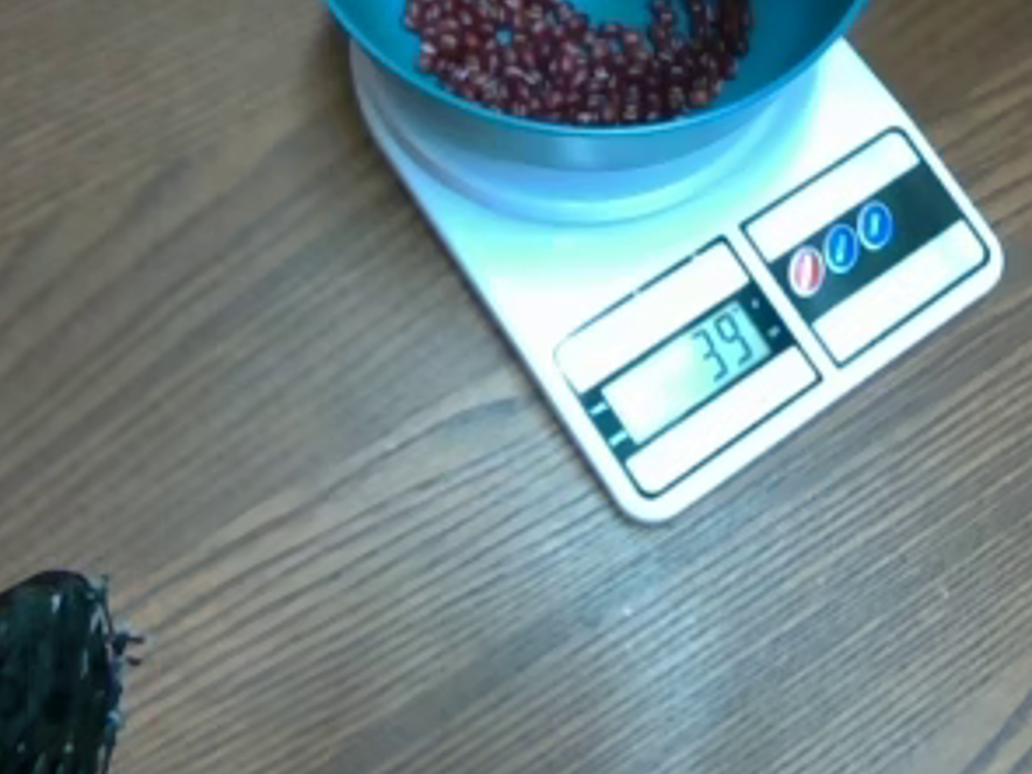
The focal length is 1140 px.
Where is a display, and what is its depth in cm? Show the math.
Position in the image: (715, 351)
Opposite edges: (620, 416), (753, 326)
Size in pixels = √((753 − 620)² + (416 − 326)²) = 161 px
Physical size ≈ 5.0 cm
Distance = focal length × physical size / size in pixels = 1140 × 5.0 / 161 = 35.4 cm
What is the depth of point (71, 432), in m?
0.343
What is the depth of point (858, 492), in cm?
36.0
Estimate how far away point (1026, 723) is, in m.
0.340
